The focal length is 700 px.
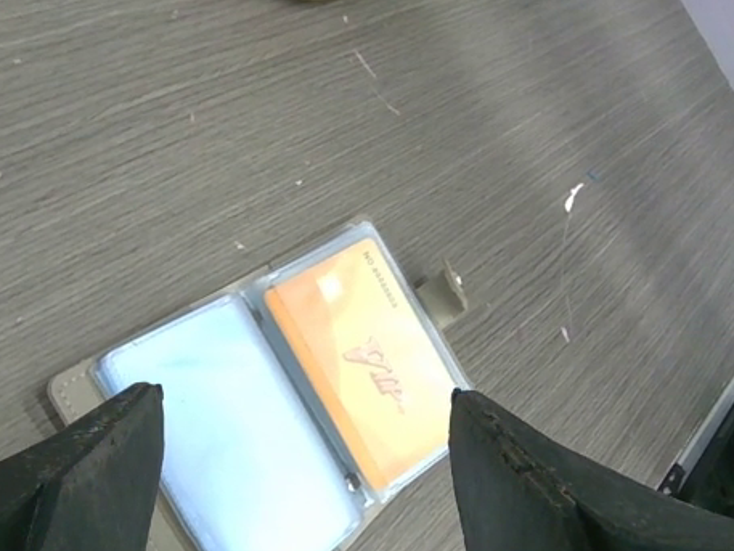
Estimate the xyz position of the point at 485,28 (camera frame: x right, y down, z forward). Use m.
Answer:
(0.068, -0.143, 0.419)

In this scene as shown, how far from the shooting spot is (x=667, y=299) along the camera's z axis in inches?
17.06

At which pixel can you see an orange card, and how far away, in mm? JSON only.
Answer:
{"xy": [367, 360], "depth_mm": 264}

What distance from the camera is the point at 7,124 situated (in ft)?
0.76

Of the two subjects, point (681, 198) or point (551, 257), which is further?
point (681, 198)

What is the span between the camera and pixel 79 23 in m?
0.26

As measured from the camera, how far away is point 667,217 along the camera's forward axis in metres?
0.47

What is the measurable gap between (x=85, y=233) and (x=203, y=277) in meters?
0.04

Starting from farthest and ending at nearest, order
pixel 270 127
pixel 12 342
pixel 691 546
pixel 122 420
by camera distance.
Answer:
pixel 270 127 > pixel 12 342 > pixel 122 420 > pixel 691 546

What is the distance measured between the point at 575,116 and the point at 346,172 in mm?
195

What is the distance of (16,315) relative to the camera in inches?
8.32

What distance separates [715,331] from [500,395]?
0.677 ft

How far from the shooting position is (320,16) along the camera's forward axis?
13.40 inches

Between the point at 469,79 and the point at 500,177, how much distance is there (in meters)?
0.06

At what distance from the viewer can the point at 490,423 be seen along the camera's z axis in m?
0.12

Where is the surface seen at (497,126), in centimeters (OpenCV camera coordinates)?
(7.0, -8.1, 39.2)

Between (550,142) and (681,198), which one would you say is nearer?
(550,142)

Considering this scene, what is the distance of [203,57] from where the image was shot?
11.44 inches
